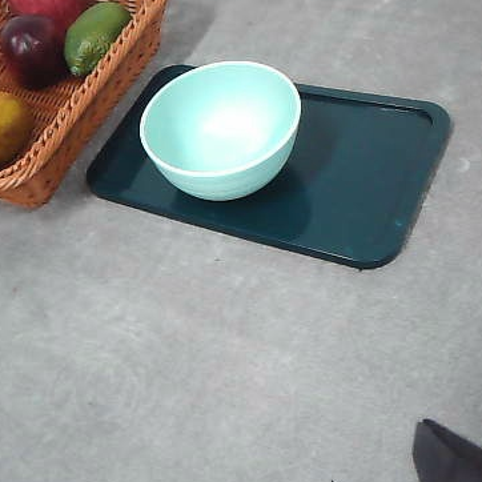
Question: What does the mint-green bowl measure across? In mm, please.
Answer: Approximately 116 mm.

Question: What's nearer the camera in this picture, the green fruit located at (95, 33) or the dark rectangular tray?
Answer: The dark rectangular tray.

Question: How much is the distance from the grey desk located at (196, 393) to the dark purple fruit located at (29, 45)? In mm, please.
Answer: Approximately 354 mm.

